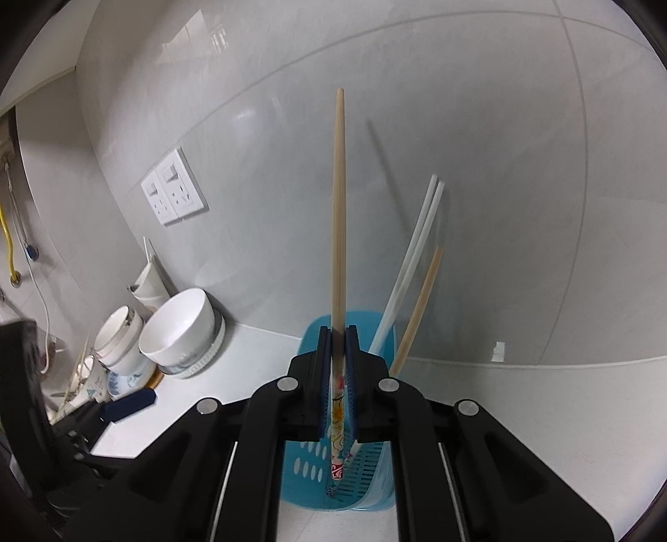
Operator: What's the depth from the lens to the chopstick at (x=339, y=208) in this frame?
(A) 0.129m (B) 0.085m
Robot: A
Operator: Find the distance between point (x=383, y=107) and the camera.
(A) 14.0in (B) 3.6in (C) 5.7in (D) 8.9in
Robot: C
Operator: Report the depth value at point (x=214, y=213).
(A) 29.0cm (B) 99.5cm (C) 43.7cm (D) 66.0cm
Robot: A
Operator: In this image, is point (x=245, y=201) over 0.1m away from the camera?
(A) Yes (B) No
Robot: A
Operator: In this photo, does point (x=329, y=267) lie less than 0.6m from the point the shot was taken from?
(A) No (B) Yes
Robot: B
